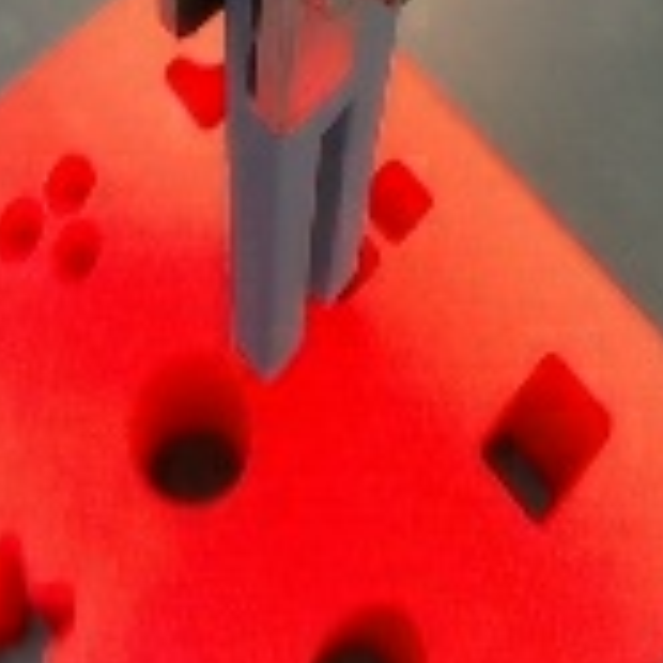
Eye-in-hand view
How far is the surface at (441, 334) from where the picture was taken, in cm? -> Roughly 26.1 centimetres.
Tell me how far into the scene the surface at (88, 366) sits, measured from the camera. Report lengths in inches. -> The depth is 9.6 inches.
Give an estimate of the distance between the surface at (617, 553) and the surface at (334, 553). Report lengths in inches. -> Just about 3.0 inches.
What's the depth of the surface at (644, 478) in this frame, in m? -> Around 0.254 metres.
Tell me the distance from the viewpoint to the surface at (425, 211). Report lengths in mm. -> Maybe 280 millimetres.
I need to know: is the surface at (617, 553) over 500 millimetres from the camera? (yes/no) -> No.
